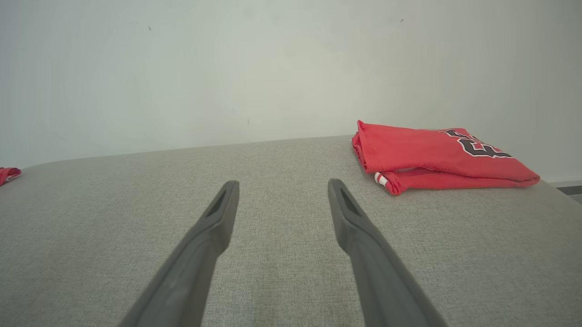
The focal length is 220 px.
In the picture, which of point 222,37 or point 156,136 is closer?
point 222,37

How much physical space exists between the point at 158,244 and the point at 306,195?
170mm

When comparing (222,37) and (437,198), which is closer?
(437,198)

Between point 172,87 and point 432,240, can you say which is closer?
point 432,240

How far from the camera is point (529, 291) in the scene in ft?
0.52

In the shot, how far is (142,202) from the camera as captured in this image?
290 millimetres

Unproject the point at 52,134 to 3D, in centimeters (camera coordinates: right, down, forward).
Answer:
(-71.9, -13.8, 63.2)

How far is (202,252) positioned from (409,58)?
62.3cm

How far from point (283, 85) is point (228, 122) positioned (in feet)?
0.59

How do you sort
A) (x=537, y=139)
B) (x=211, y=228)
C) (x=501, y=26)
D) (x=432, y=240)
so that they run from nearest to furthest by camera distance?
(x=211, y=228)
(x=432, y=240)
(x=501, y=26)
(x=537, y=139)

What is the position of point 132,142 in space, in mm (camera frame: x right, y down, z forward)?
(-465, -109, 640)

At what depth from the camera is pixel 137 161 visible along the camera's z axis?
0.42 m

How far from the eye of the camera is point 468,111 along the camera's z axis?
1.868 ft

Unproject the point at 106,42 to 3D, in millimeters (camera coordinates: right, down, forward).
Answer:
(-448, -332, 512)

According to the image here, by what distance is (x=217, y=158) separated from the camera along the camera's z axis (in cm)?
39.5

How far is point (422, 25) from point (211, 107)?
53.7 cm

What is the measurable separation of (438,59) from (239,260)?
2.029 ft

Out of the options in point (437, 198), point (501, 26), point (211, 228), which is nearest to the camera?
point (211, 228)

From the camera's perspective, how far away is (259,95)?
56.8 centimetres

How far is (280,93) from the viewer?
0.56 metres

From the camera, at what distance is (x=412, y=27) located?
0.48m

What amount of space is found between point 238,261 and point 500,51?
0.72m

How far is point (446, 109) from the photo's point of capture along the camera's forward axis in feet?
1.87
